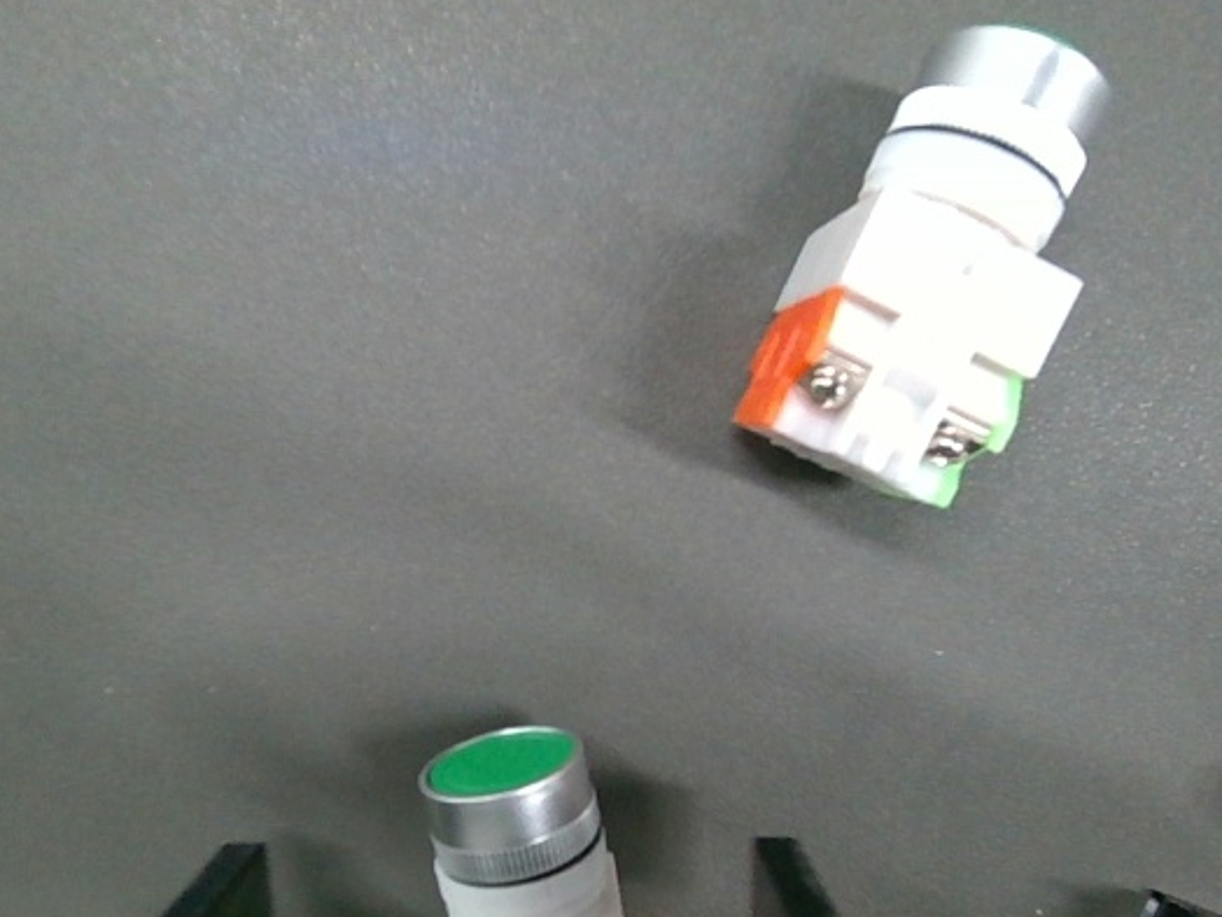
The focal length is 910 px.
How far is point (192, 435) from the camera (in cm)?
15.2
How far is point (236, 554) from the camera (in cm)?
15.6
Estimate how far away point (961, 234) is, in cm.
11.9
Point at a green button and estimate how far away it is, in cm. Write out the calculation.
Pixel: (509, 759)
Edges: (431, 779), (578, 742)
Span in the image = sqrt((578 - 431)**2 + (779 - 742)**2) = 152 px
Actual span ~ 2.4 cm
Depth = focal length * actual span / span in the image = 910 * 2.4 / 152 = 14.4 cm
